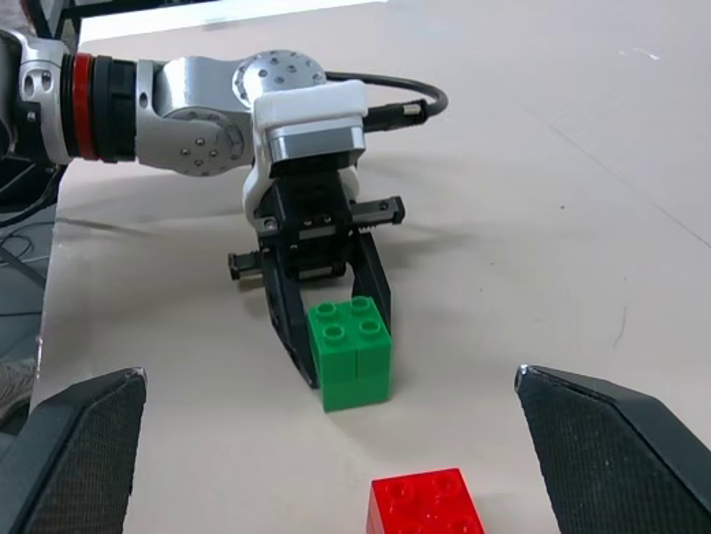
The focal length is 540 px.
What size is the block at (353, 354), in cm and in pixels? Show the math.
True size ≈ 4.6 cm
Edges: (344, 303), (362, 404)
Size in pixels = sqrt((362 - 344)^2 + (404 - 303)^2) = 103 px
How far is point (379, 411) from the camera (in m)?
0.24
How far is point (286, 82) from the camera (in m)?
0.29
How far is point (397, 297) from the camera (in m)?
0.29
